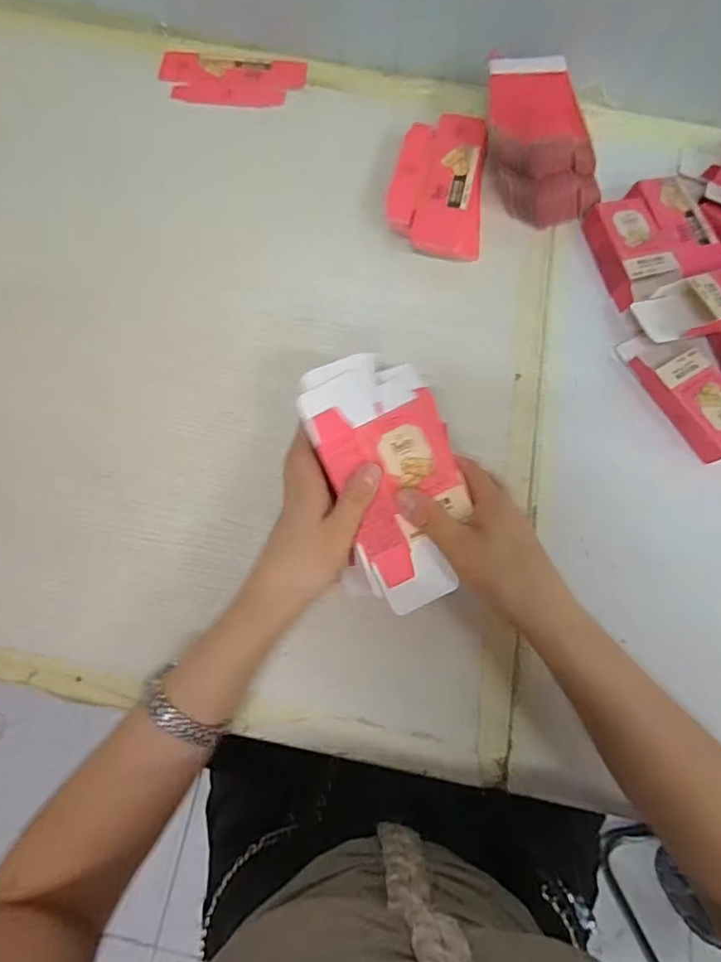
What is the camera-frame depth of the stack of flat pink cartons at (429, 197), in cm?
53.0
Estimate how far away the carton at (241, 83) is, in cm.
60.3
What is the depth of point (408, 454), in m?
0.359
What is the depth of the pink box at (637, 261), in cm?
51.5
